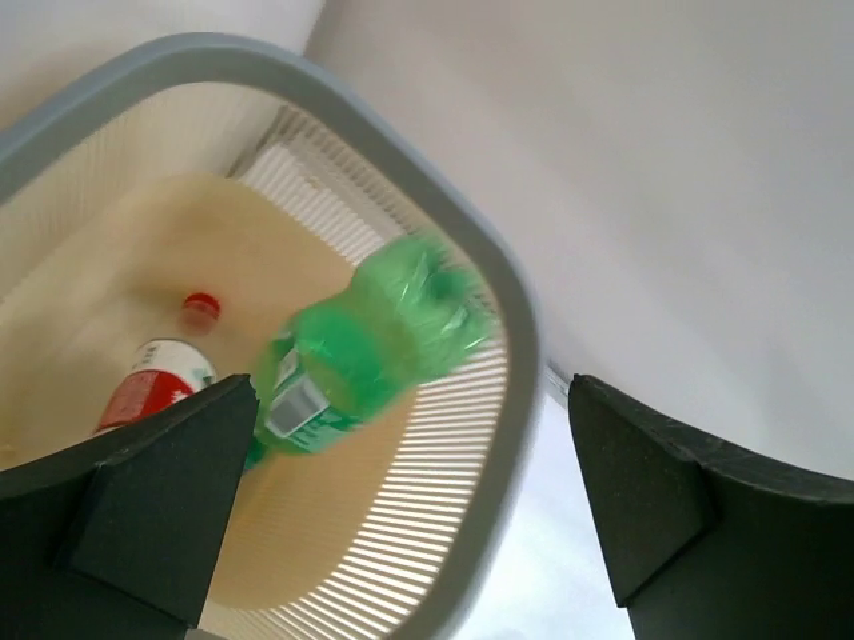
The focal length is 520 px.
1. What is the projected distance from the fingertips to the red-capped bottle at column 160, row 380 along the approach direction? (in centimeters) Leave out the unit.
8.3
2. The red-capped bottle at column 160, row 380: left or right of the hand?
left
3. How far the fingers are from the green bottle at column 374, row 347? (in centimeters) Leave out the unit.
11.8
